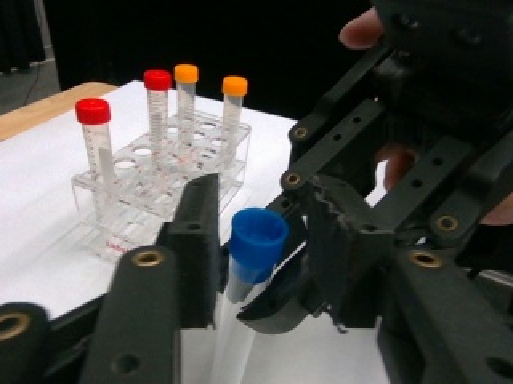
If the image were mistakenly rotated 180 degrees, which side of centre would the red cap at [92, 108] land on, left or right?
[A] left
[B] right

[B]

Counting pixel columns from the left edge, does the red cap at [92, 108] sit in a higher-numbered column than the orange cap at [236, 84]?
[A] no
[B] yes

[A]

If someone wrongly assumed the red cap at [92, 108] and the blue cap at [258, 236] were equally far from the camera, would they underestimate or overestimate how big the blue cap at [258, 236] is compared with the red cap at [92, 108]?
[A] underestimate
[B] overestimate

[B]

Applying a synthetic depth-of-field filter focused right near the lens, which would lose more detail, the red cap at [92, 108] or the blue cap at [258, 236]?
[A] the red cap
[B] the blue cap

[A]

